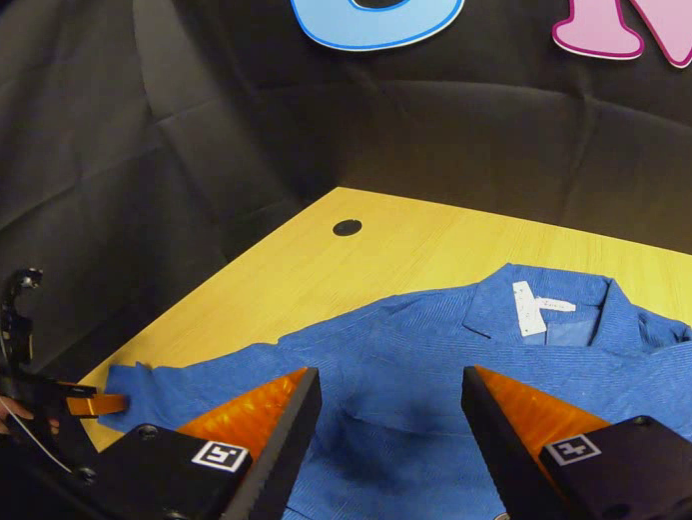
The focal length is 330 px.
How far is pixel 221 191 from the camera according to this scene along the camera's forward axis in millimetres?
752

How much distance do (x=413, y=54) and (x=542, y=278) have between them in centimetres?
40.4

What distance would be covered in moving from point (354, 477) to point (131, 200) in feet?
2.537

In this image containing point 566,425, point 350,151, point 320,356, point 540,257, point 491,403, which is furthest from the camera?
point 350,151

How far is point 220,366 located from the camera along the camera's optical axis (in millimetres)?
372

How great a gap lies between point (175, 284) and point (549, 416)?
922 mm

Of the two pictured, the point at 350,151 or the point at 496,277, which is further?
the point at 350,151

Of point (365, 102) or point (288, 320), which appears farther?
point (365, 102)

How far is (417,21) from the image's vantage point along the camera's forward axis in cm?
31.5

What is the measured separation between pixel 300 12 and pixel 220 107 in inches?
13.47

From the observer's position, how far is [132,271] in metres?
0.733

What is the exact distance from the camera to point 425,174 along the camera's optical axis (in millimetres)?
545

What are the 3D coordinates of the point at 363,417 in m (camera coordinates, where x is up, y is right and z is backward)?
(-0.181, 0.014, -0.289)

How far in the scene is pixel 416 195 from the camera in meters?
0.602

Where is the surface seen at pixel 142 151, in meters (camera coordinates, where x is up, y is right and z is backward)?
(0.274, -0.490, -0.604)

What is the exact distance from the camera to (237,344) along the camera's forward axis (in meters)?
0.406

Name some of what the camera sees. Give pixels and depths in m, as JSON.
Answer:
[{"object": "blue ribbed garment", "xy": [397, 342], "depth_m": 0.356}, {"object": "yellow wooden table", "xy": [438, 246], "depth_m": 0.486}]

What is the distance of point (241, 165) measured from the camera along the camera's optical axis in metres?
0.737
